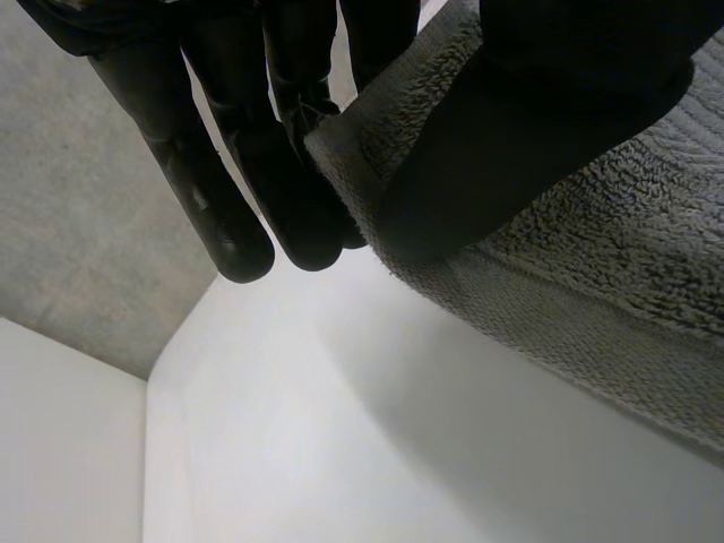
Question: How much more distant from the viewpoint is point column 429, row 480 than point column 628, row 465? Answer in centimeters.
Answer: 4.8 cm

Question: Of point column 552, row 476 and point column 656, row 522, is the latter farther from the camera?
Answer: no

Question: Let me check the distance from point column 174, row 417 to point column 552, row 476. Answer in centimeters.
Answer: 38.1 cm

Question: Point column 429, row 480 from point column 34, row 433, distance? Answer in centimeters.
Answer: 36.9 cm

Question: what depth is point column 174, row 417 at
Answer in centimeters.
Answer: 42.9 cm

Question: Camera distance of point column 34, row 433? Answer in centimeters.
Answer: 37.7 cm

